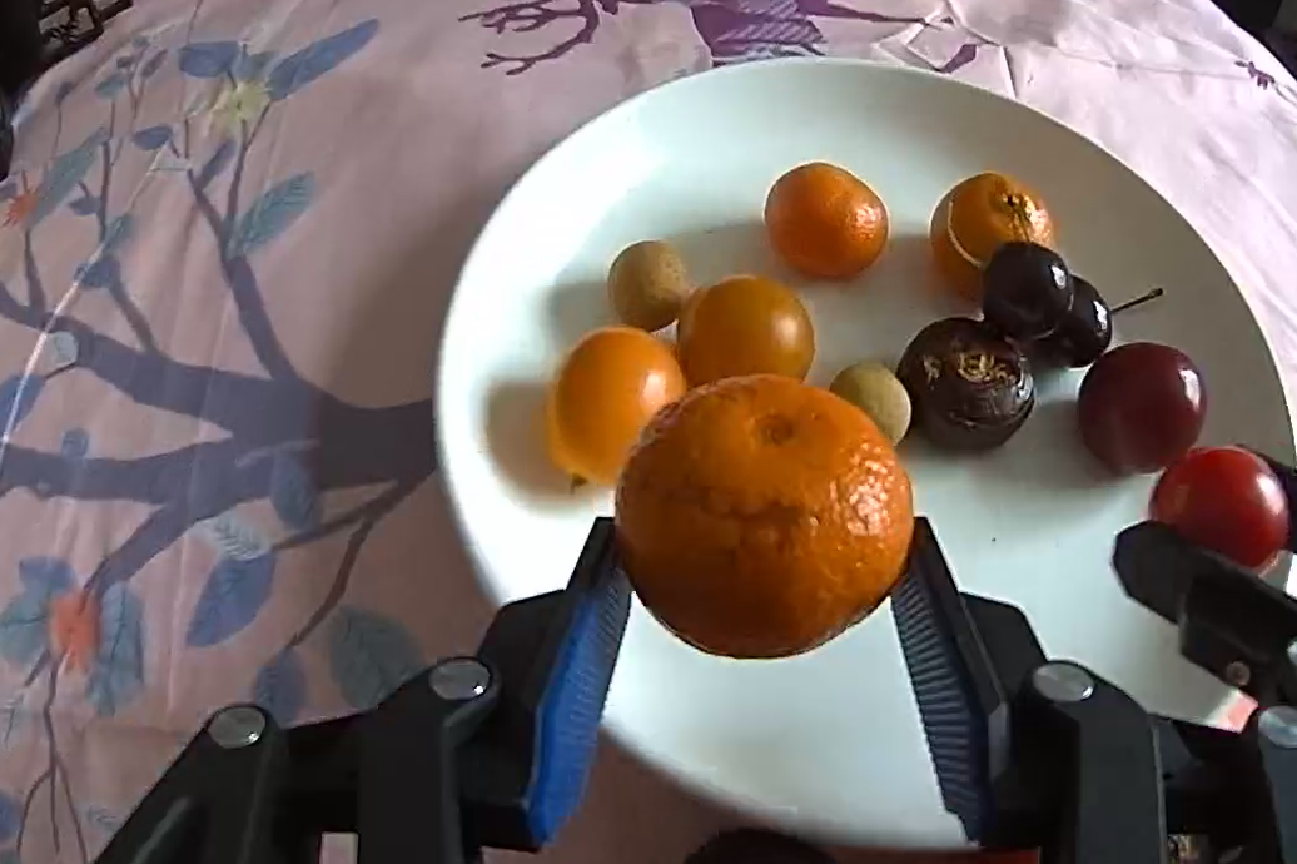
[request] Is the orange @ (760,496) more than 2 cm wide from edge to edge? (yes/no)
[reply] yes
[request] Which way along the image's horizontal axis does the red tomato @ (1220,496) need to go to meet the pink cloth @ (107,480)? Reply with left or right.
[reply] left
[request] Compared to the pink cloth @ (107,480), is the orange @ (760,496) more to the left or to the right in this photo?
[reply] right
[request] To end up at the pink cloth @ (107,480), should the white plate @ (816,745) be nudged left or right?
[reply] left
[request] When the orange @ (760,496) is moved over to the pink cloth @ (107,480), does it end up farther from the camera or closer to it?
[reply] farther
